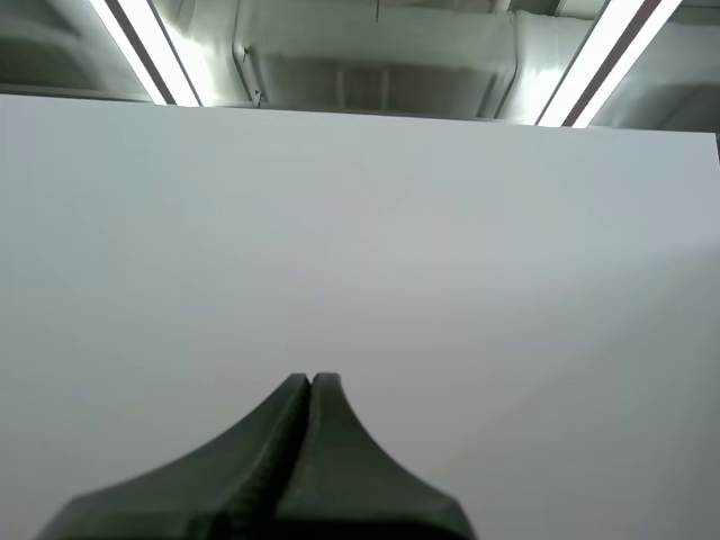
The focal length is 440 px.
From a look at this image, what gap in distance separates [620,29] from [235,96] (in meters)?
1.855

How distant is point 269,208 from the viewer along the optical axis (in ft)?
1.754

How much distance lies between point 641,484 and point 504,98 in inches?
83.82

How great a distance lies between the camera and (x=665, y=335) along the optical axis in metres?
0.493

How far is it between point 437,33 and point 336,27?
18.93 inches

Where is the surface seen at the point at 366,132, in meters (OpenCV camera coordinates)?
(0.004, -0.181, 0.554)

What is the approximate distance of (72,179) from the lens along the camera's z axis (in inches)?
21.39

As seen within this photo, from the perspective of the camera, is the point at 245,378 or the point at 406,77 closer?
the point at 245,378

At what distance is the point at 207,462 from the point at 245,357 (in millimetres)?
445

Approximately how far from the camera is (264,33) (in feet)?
6.862

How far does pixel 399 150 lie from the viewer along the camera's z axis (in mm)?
549

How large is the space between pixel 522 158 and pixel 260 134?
333 mm

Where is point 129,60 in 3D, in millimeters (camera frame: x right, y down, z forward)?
(-1065, -981, 1973)

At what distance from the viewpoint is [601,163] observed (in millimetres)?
549

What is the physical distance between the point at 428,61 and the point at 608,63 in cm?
76.6

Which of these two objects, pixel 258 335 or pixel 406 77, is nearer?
pixel 258 335

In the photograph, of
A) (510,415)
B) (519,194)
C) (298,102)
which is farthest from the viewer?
(298,102)

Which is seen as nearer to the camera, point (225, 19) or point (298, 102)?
point (225, 19)

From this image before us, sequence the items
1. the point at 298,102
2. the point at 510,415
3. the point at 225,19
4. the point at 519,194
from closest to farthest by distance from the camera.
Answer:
1. the point at 510,415
2. the point at 519,194
3. the point at 225,19
4. the point at 298,102

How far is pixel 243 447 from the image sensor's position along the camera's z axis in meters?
0.073

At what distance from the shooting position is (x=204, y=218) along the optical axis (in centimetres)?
53.4

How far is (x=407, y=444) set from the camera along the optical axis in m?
0.464

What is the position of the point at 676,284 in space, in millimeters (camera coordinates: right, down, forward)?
(371, 11, 510)
